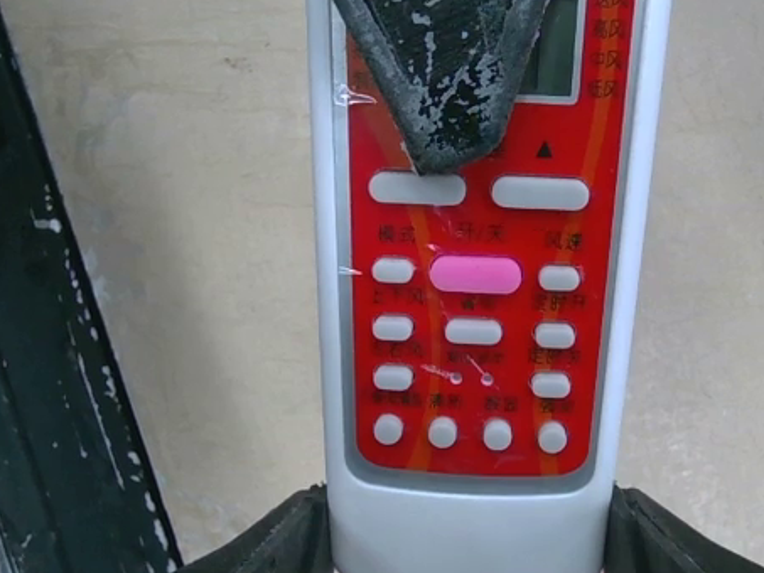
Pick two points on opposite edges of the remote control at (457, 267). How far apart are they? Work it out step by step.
Real size: about 5.2 cm
Endpoints: (317, 267), (638, 267)
Size in pixels = 638 - 317 = 321 px
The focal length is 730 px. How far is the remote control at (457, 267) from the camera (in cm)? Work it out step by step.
Distance from the camera = focal length * real size / size in pixels = 730 * 5.2 / 321 = 11.8 cm
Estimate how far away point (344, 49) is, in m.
0.109
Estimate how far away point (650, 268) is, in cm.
36.4
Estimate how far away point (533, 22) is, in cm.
10.1
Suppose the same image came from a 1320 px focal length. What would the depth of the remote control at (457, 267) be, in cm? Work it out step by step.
Distance from the camera = focal length * real size / size in pixels = 1320 * 5.2 / 321 = 21.4 cm
